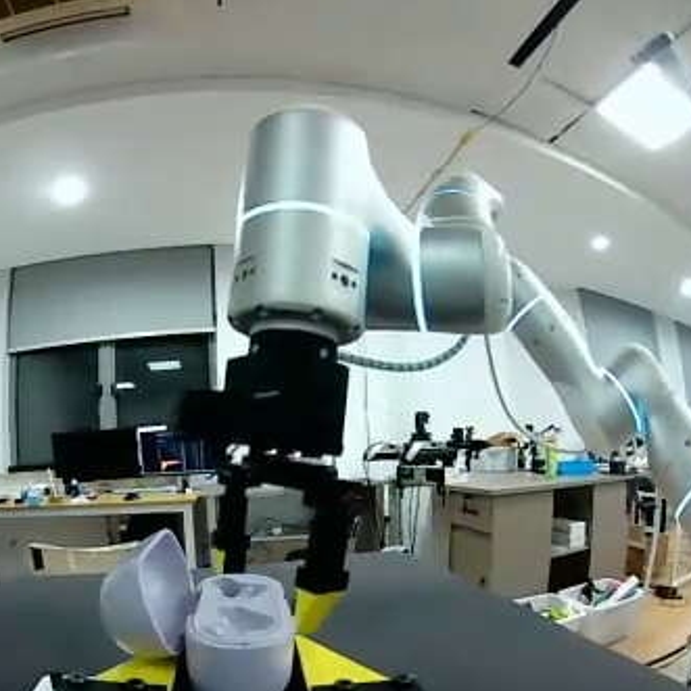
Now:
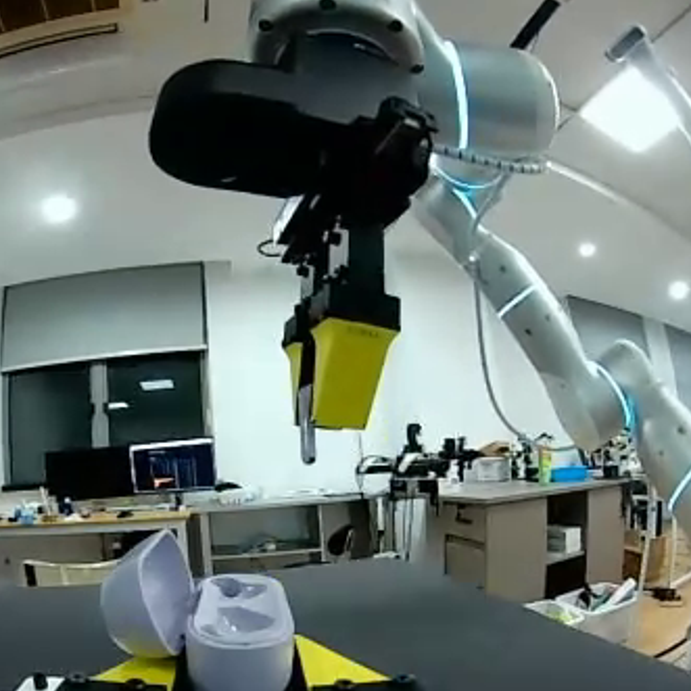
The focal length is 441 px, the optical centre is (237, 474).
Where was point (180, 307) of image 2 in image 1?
[188, 290]
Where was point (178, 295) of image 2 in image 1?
[186, 277]
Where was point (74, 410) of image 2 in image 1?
[81, 390]
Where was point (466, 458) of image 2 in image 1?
[474, 448]
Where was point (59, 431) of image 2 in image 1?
[66, 411]
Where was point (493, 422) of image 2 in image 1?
[500, 414]
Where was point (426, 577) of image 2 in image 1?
[430, 574]
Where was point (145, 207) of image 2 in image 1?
[155, 189]
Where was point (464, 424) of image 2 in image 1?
[471, 415]
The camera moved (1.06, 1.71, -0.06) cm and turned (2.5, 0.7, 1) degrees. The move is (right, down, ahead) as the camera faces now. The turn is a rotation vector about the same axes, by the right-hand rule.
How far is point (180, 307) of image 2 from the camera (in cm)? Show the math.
Match in image 1: (188, 290)
Lens distortion: too large to triangulate
Depth by eye ≈ 285.5 cm
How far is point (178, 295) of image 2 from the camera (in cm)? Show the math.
Match in image 1: (186, 277)
Lens distortion: too large to triangulate
Depth by eye ≈ 285.8 cm
